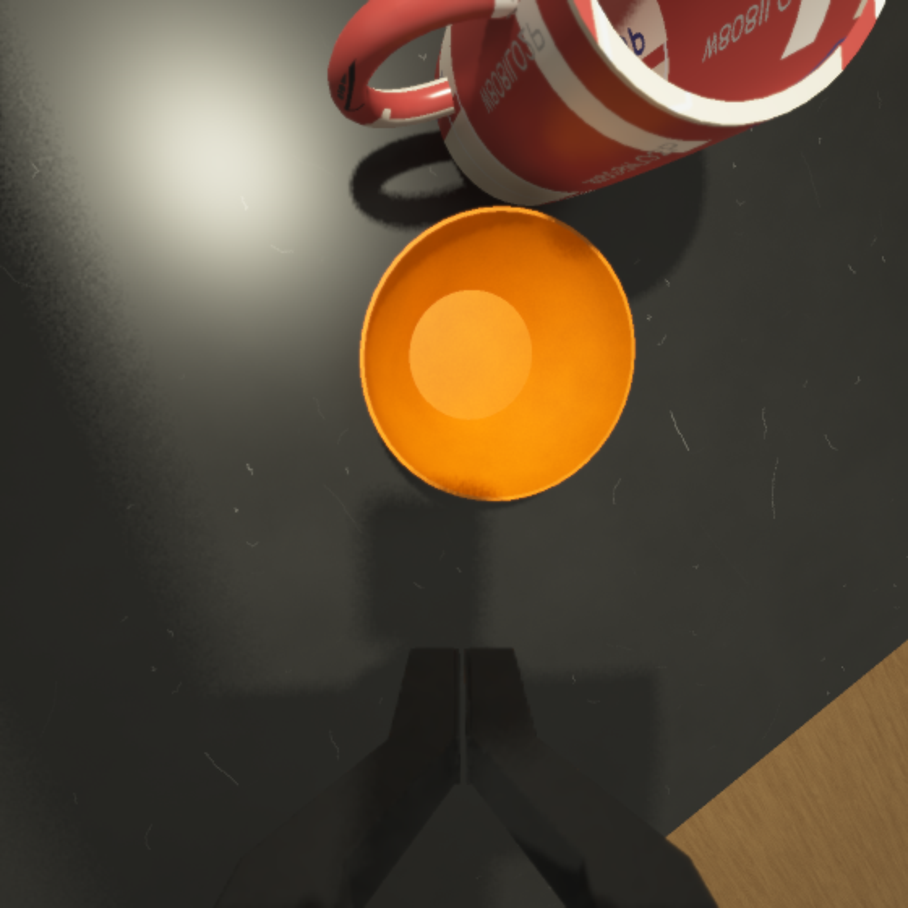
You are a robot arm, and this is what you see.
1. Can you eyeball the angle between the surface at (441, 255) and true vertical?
29 deg
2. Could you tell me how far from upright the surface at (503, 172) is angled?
4 deg
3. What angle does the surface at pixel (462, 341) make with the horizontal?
0 deg
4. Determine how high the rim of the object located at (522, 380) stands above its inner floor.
3.8 centimeters
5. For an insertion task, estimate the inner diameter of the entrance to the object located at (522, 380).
9.0 centimeters
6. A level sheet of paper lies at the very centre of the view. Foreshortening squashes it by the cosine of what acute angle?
19 deg
